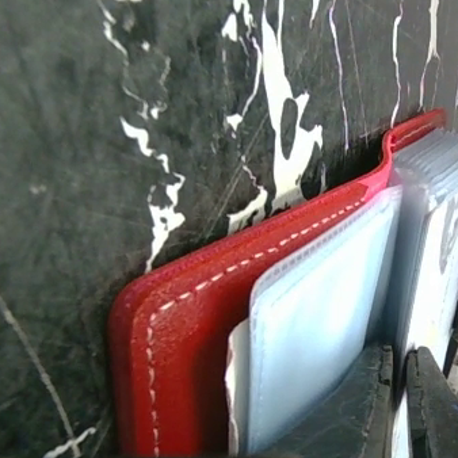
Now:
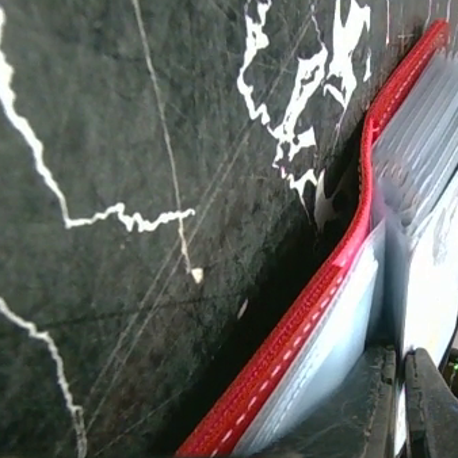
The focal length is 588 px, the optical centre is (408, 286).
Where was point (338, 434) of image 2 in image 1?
on the gripper
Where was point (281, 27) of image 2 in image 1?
[203, 190]
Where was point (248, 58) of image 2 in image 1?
[159, 245]
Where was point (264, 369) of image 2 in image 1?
moved
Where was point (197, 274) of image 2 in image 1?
out of view
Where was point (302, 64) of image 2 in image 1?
[235, 217]
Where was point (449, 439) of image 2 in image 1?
on the gripper
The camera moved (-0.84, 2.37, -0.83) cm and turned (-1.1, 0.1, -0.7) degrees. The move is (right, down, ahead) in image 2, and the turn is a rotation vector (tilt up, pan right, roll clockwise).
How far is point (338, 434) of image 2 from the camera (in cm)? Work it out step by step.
Match in image 1: it moves with the camera, so can't triangulate
Depth ~ 8.8 cm
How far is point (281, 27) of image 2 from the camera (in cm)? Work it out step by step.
Match in image 1: (203, 190)
Lens distortion: small
Without the rotation = (203, 190) rotated by (1.1, -0.1, 0.7) degrees = (202, 176)
Parallax in y = 176 - 27 = 149 px
Pixels from centre = 176 - 286 = -110 px
Depth = (focal length * move down - pixels from centre * move ahead) / parallax = (588 * 2.37 - (-110) * (-0.83)) / 149 = (1393.56 - 91.3) / 149 = 1302.26 / 149 = 8.7 cm
